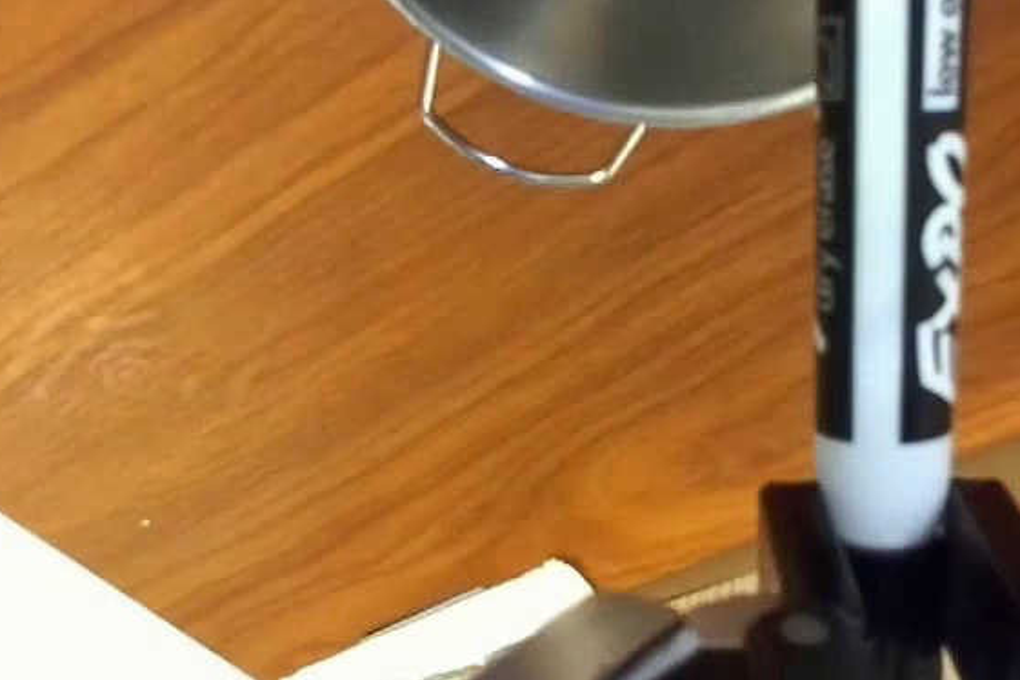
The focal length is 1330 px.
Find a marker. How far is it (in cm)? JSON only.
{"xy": [868, 457], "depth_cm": 15.6}
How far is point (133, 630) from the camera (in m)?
1.558
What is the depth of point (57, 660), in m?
1.606
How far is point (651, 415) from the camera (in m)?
0.327
